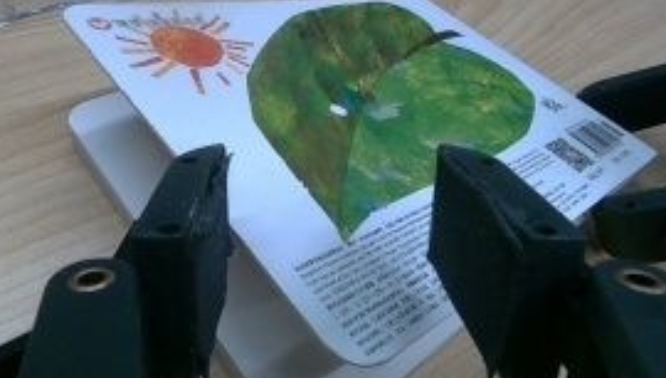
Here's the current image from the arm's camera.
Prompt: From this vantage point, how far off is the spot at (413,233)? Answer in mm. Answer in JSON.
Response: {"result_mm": 111}

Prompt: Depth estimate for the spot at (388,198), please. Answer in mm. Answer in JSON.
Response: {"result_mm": 115}

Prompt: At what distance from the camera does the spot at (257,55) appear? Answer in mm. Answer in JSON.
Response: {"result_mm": 143}

